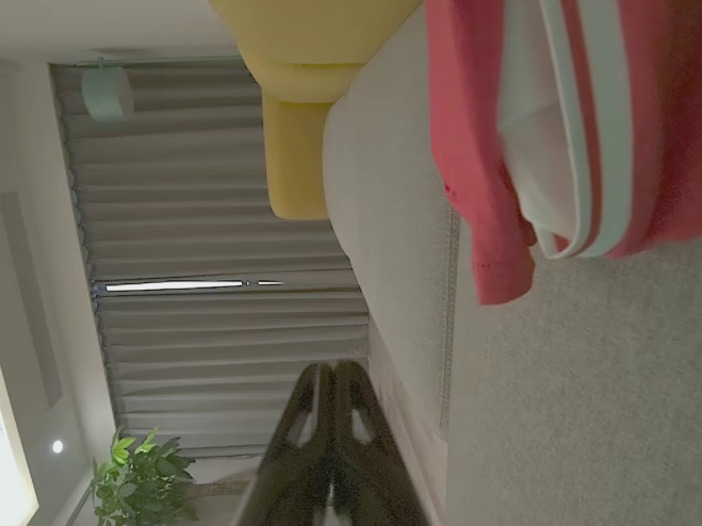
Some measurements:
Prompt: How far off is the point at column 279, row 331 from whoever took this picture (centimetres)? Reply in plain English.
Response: From the lens, the point at column 279, row 331 is about 393.6cm away.

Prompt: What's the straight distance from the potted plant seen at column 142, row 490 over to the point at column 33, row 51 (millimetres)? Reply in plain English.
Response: The 3D distance between the potted plant seen at column 142, row 490 and the point at column 33, row 51 comes to 2636mm.

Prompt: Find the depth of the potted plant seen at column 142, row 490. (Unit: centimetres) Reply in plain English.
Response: The z-distance from the camera to the potted plant seen at column 142, row 490 is 312.7cm.

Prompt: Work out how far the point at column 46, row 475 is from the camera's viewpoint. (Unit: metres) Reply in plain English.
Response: The point at column 46, row 475 is at a depth of 3.406m.

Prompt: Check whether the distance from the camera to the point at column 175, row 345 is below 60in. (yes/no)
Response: No.

